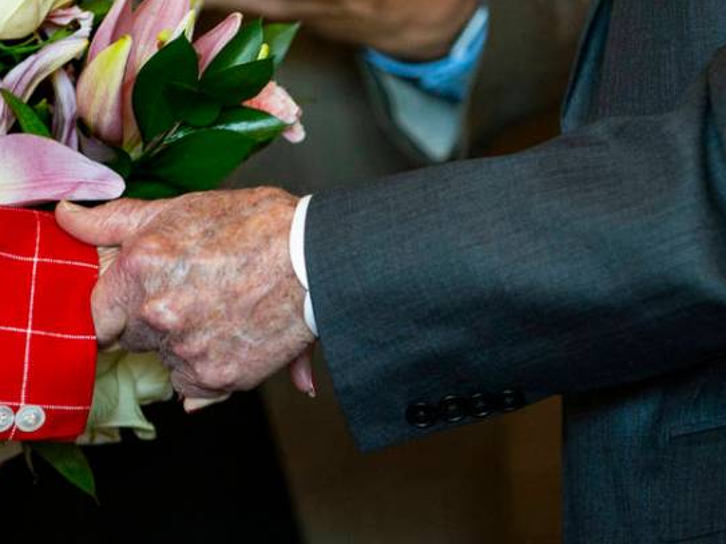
Distance (the bouquet of flowers at column 18, row 103, the white shirt cuff at column 302, row 259)	0.17m
the bouquet of flowers depth from viewpoint	1.19m
lens-to-white shirt cuff distance	1.22m
lens-to-pixel column 707, row 143 distance	1.14m
farther from lens, pixel column 68, row 385 or pixel column 429, row 23	pixel column 429, row 23
pixel column 40, row 250 depth estimate	1.23m
distance from pixel column 68, row 385 to pixel column 40, row 250	0.07m
line length pixel column 429, row 23 to pixel column 707, row 143	0.69m
